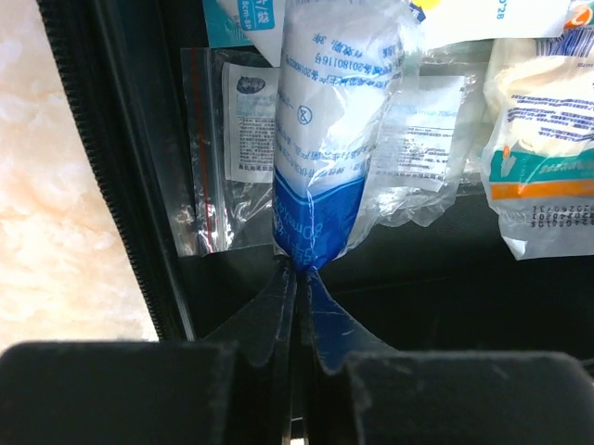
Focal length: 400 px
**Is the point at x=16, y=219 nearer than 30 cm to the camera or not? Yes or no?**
Yes

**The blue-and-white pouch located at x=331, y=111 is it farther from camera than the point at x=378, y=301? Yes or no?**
No

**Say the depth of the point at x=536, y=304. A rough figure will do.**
23 cm or so.

